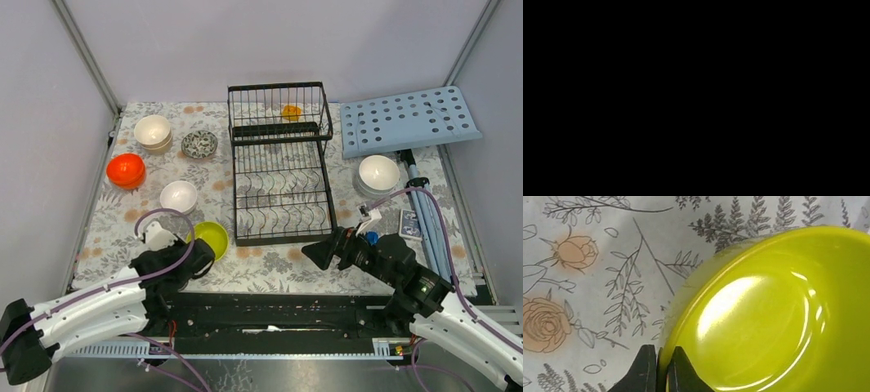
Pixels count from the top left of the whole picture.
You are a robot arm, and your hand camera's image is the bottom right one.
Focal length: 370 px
| straight-line distance the bowl near column 799, row 319 to point column 743, row 219 | 7 cm. |
| the bowl near column 799, row 319 depth value | 18 cm. |
| true distance point column 854, row 337 to point column 852, row 301 | 2 cm. |
| Euclidean distance point column 627, row 327 to point column 793, row 359 | 9 cm. |
| lens-to-point column 852, row 301 distance | 17 cm. |
| point column 743, row 219 depth from viewpoint | 22 cm. |
| viewer distance to point column 627, row 327 | 19 cm. |
| camera range to point column 793, row 359 | 19 cm. |
